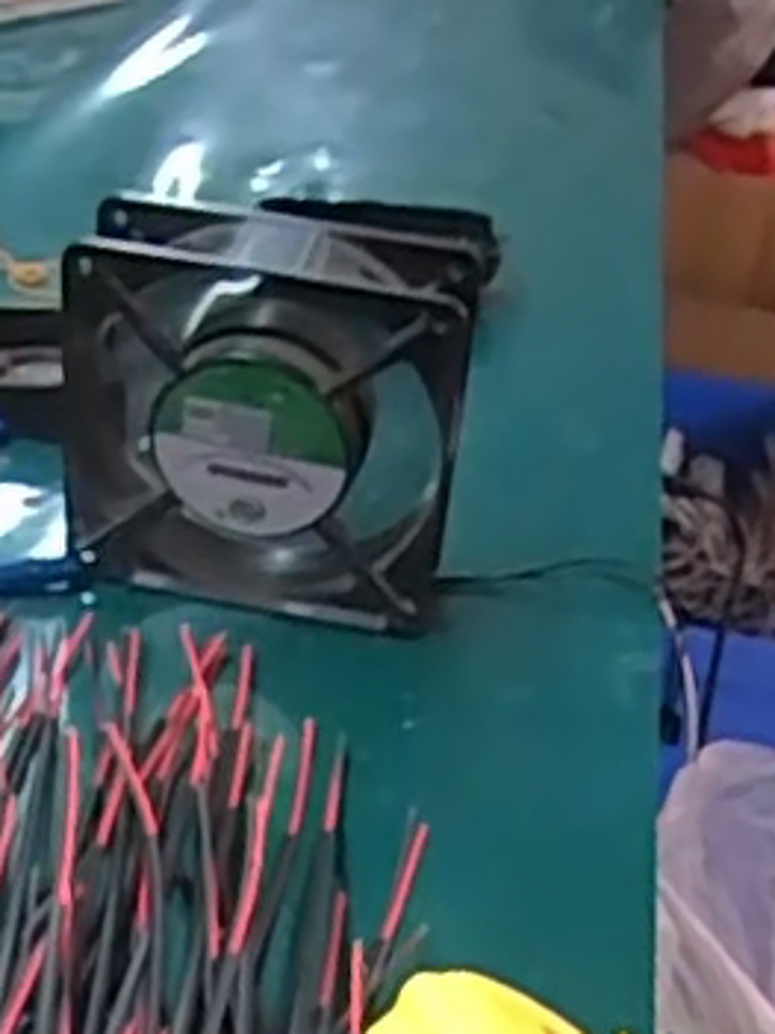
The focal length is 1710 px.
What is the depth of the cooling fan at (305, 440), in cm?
53.4
